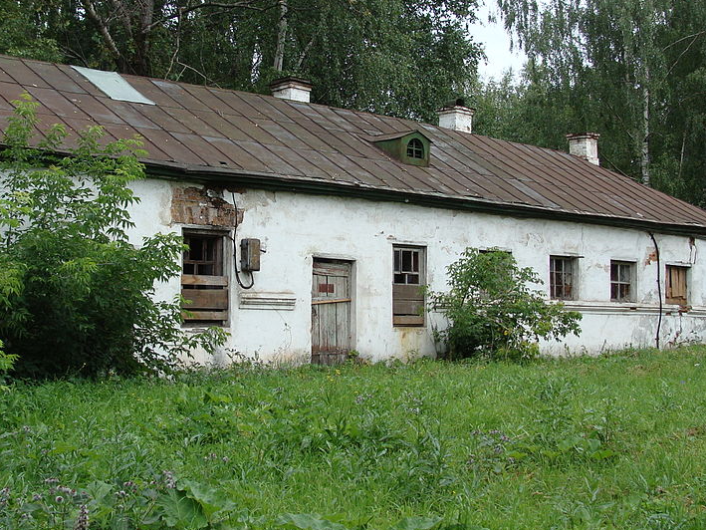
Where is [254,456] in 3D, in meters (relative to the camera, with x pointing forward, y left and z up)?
(5.83, 0.66, -1.28)

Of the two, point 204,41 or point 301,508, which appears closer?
point 301,508

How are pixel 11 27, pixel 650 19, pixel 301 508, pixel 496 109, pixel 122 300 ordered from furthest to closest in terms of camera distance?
1. pixel 496 109
2. pixel 650 19
3. pixel 11 27
4. pixel 122 300
5. pixel 301 508

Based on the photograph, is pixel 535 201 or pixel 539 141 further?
pixel 539 141

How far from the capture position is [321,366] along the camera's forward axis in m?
12.9

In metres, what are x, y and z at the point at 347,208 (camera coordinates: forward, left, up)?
(13.97, 0.10, 0.90)

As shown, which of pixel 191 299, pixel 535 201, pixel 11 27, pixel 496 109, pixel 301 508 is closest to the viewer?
pixel 301 508

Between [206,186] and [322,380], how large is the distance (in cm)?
365

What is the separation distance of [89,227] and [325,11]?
14971 mm

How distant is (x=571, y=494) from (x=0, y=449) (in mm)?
3589

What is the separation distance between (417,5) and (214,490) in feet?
83.4

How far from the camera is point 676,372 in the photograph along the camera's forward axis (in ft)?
39.7

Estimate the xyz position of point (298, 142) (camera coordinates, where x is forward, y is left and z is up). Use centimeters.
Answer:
(1499, 95, 211)

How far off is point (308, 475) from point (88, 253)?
185 inches

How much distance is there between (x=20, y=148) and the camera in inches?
392

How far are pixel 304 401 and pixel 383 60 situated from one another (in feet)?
52.7

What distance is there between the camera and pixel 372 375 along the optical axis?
11.4 meters

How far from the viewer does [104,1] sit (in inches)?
918

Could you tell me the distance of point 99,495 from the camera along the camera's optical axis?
13.4 ft

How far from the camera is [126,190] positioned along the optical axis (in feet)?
31.6

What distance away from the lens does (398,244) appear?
14798 mm

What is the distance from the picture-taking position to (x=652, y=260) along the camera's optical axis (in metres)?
19.2

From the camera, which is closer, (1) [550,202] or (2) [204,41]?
(1) [550,202]
